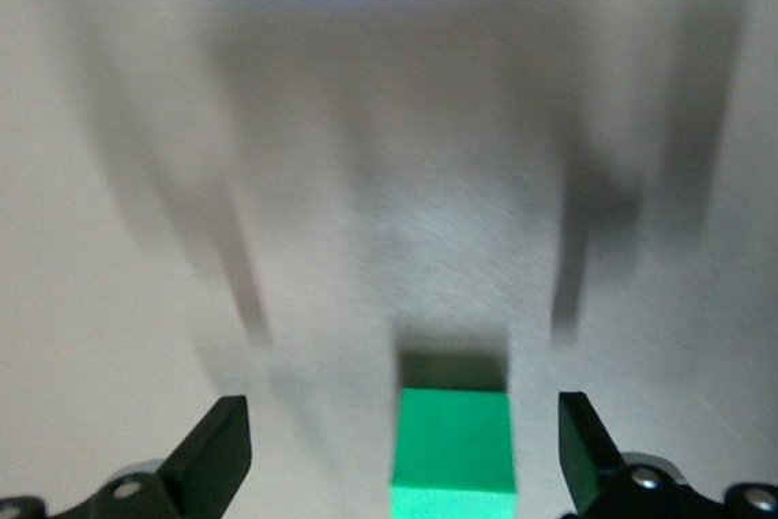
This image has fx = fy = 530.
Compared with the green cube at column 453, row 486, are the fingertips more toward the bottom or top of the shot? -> top
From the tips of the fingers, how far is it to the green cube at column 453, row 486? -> approximately 3.0 cm
